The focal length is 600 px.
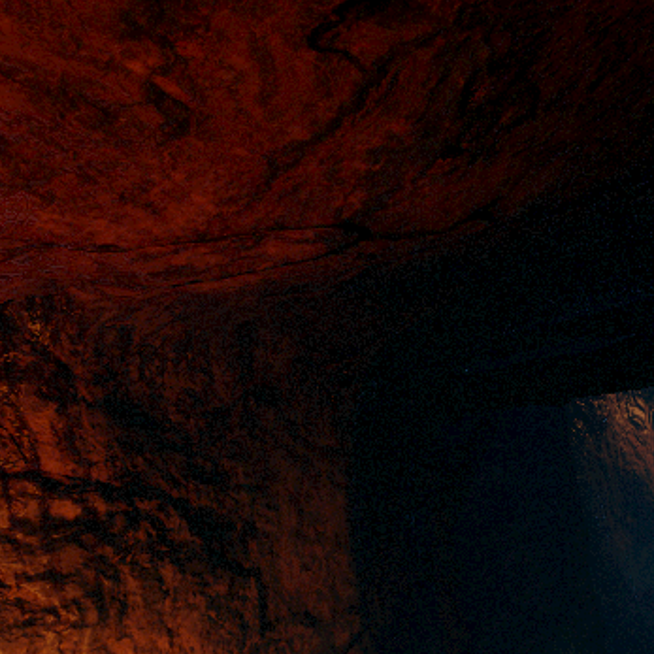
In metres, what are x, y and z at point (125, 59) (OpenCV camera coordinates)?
(-0.39, -0.52, 1.36)

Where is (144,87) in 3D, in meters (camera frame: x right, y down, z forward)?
(-0.39, -0.51, 1.47)

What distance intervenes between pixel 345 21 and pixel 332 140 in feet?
1.56

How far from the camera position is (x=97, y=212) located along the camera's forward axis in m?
2.17

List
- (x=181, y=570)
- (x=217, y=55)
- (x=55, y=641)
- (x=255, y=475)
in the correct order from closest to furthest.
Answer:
1. (x=217, y=55)
2. (x=55, y=641)
3. (x=181, y=570)
4. (x=255, y=475)

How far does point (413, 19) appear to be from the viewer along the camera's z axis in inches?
49.2

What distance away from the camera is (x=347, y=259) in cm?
277

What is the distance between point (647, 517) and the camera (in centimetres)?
992

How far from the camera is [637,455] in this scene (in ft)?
32.1

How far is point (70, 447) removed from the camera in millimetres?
3650

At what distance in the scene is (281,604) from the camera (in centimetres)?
477

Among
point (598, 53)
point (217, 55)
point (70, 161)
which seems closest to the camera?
point (217, 55)

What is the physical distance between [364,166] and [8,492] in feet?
9.58

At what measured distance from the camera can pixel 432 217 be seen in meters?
2.30

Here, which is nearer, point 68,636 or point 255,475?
point 68,636

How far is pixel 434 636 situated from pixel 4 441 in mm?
4723

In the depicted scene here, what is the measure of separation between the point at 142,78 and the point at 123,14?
210mm

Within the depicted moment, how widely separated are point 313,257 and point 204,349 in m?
2.00

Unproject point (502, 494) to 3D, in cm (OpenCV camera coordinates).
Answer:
(206, 197, 667)

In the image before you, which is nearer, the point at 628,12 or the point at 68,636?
the point at 628,12

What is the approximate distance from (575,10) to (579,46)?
0.17m

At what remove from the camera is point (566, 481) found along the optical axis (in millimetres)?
7072

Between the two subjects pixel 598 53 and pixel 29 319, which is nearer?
pixel 598 53
